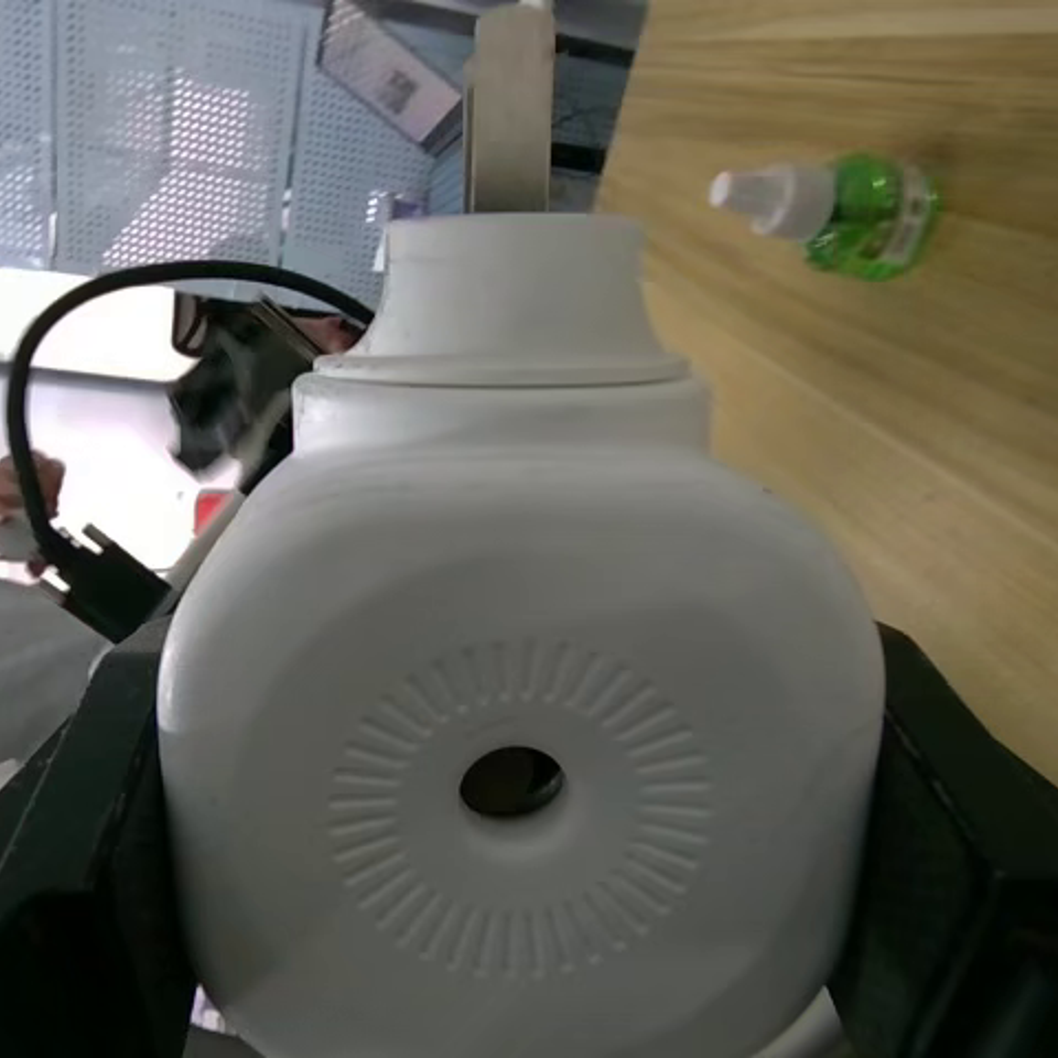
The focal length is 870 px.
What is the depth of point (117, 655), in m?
0.079
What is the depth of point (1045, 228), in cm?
28.0
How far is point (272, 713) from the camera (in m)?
0.063
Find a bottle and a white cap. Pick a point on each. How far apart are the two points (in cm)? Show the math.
Bottle: at (862, 210), depth ≈ 32.6 cm
White cap: at (790, 199), depth ≈ 32.2 cm
Difference in the image plane ≈ 3.0 cm
Depth difference = 32.6 − 32.2 = 0.4 cm
Distance = √(difference in the image plane² + depth difference²) = √(3.0² + 0.4²) = 3.0 cm
